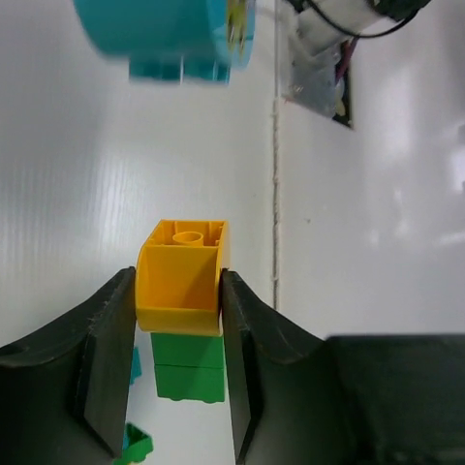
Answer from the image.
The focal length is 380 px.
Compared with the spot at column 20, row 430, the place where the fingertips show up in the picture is higher.
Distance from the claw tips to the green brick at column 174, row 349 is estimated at 3 cm.
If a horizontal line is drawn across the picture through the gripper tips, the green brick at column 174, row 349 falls below it.
